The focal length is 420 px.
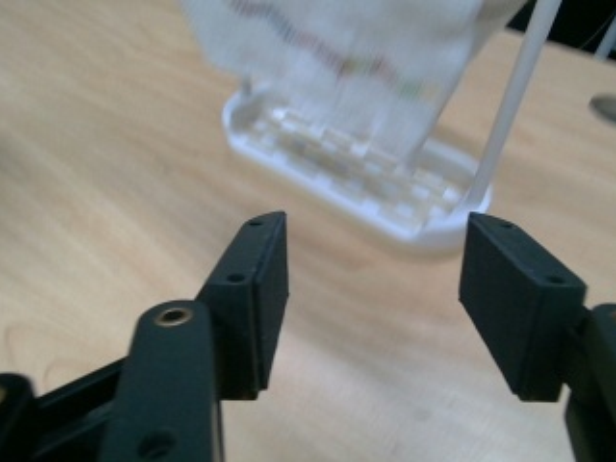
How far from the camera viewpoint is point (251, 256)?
0.08 m

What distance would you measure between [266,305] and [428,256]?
0.495 feet

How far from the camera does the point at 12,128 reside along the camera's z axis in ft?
0.94

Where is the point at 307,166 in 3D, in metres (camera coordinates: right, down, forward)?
(0.000, -0.037, 0.241)

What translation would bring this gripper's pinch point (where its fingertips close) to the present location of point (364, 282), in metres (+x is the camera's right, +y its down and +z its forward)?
(0.010, 0.016, 0.092)

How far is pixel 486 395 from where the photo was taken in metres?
0.17

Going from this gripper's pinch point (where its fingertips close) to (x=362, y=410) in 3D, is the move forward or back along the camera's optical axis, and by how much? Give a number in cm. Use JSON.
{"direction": "forward", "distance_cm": 5.1}

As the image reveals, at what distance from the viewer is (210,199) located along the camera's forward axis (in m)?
0.24

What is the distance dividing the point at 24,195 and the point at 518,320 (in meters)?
0.26

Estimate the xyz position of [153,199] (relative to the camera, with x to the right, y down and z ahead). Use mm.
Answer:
(-86, -18, 242)

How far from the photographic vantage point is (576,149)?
0.28 metres

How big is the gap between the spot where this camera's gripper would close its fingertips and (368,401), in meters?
0.08

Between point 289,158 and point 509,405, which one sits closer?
point 509,405

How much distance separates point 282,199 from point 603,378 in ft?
0.64

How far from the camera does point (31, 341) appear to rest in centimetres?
18.5

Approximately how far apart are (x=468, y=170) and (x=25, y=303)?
0.746 ft

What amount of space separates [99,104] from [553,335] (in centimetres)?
32.0

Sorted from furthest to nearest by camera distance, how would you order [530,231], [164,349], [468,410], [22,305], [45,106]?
[45,106] → [530,231] → [22,305] → [468,410] → [164,349]

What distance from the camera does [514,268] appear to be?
7.9cm

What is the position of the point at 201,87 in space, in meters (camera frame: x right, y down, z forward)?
(-0.080, -0.108, 0.322)

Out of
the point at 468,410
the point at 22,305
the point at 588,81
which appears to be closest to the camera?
the point at 468,410

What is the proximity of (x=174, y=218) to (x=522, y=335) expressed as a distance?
194 mm

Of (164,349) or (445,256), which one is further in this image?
(445,256)

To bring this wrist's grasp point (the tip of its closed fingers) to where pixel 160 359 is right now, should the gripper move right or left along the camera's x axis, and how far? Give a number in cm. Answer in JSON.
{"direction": "left", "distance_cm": 3.9}

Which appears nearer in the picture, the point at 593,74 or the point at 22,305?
the point at 22,305

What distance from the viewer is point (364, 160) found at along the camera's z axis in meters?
0.25

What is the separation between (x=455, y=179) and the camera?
230 mm
